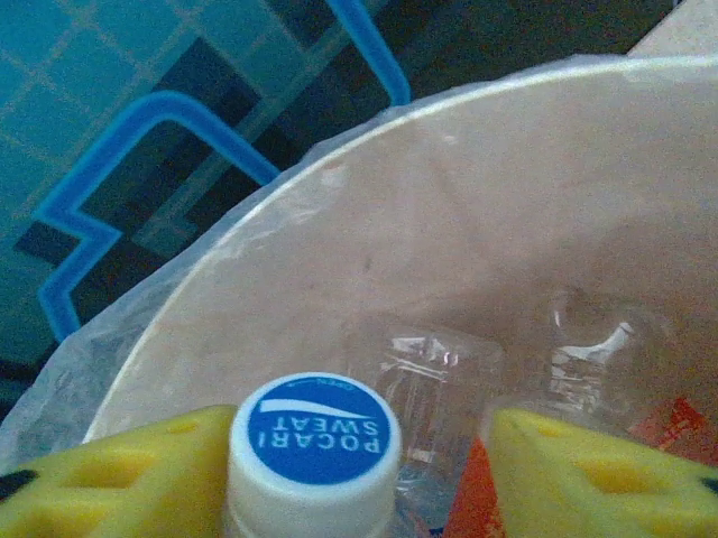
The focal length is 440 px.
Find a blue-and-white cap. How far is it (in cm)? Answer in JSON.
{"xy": [315, 435], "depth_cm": 7.1}
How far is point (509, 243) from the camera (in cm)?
16.1
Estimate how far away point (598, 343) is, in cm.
15.7
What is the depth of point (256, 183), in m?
0.32
